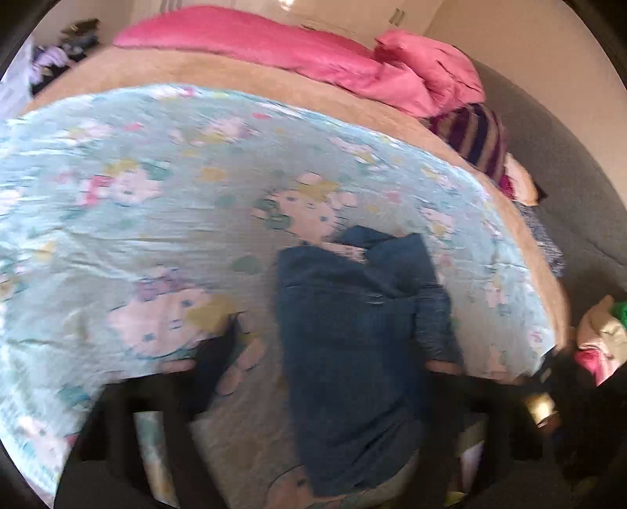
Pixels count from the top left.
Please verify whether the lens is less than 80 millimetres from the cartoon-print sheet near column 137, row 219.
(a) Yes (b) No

b

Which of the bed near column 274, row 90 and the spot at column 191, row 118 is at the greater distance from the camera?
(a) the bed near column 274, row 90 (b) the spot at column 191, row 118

a

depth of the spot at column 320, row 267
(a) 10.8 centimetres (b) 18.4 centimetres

b

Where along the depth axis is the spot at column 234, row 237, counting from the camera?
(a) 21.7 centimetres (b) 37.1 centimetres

a

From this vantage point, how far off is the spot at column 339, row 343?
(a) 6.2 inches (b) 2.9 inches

a

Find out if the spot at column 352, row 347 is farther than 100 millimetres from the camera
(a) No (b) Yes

b

